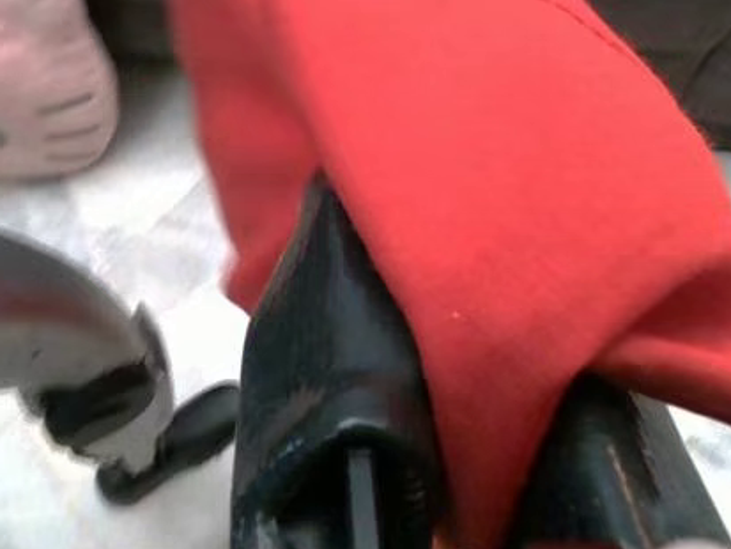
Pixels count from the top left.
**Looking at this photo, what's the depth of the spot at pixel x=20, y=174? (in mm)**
The depth is 884 mm.

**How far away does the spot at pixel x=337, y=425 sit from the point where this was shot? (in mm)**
Depth: 64 mm.

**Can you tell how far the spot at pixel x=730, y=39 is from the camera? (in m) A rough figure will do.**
Estimated at 0.71 m.

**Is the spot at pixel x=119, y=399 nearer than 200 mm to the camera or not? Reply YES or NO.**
NO

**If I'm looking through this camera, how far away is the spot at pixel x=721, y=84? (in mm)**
Roughly 786 mm.

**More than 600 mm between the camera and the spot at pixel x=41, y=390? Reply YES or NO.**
NO

